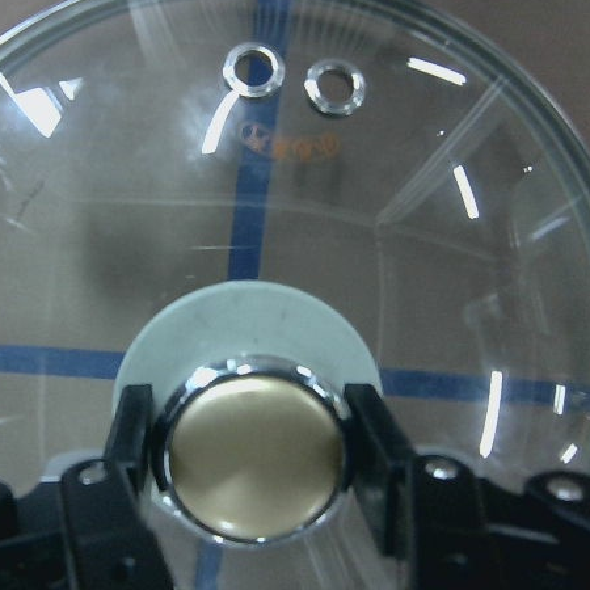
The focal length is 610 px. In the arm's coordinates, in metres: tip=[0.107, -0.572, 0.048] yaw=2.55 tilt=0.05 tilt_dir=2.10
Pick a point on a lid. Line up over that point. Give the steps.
Lid: pixel (190, 127)
Going straight down, the gripper lands at: (250, 422)
Error right in the picture ≈ -0.014 m
Error up in the picture ≈ 0.075 m
Picture right, in the arm's axes = (cos(yaw), sin(yaw)) = (cos(2.55), sin(2.55)) = (-0.830, 0.558)
Picture up, in the arm's axes = (-sin(yaw), cos(yaw)) = (-0.558, -0.830)
Move = error right · picture right + error up · picture up = -0.014 · (-0.830, 0.558) + 0.075 · (-0.558, -0.830) = (-0.030, -0.070) m
New position = tip + move = (0.107, -0.572) + (-0.030, -0.070) = (0.077, -0.642) m
Length of the move = √((-0.030)² + (-0.070)²) = 0.076 m
Lined up to begin with (within 0.02 m)? 0.076 ≥ 0.02, so no
